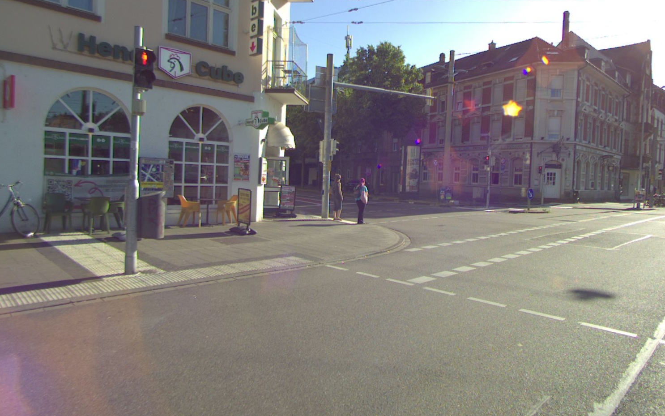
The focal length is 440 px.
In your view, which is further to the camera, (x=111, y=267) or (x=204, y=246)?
(x=204, y=246)

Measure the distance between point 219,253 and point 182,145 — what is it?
557 cm

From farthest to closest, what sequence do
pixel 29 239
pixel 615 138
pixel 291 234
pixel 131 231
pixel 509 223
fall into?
pixel 615 138
pixel 509 223
pixel 291 234
pixel 29 239
pixel 131 231

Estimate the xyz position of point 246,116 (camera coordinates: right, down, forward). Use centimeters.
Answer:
(-273, -281, 1401)

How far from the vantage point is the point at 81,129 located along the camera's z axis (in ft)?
35.9

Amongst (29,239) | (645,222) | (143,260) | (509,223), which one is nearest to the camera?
(143,260)

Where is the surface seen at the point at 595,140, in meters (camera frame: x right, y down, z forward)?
(23.65, -5.79, 39.57)

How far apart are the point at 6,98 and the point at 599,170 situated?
4519 centimetres

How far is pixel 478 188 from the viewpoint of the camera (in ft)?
137

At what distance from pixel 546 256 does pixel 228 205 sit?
337 inches

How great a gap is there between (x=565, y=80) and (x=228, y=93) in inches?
1272

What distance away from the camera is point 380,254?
896 cm

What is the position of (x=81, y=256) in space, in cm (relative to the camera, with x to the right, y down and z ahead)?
(-427, 79, 762)

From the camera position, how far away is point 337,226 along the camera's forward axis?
44.5 ft

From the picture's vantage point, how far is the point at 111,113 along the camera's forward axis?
13.7 m

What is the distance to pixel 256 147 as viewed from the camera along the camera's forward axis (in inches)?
561

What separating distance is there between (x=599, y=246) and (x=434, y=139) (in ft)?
125

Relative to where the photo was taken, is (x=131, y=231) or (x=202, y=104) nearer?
(x=131, y=231)

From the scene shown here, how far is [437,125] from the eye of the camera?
4738 cm

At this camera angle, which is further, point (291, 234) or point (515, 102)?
point (515, 102)

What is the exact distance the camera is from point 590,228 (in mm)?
14902

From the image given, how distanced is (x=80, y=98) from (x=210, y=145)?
3.65m

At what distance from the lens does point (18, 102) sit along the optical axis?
32.5 ft
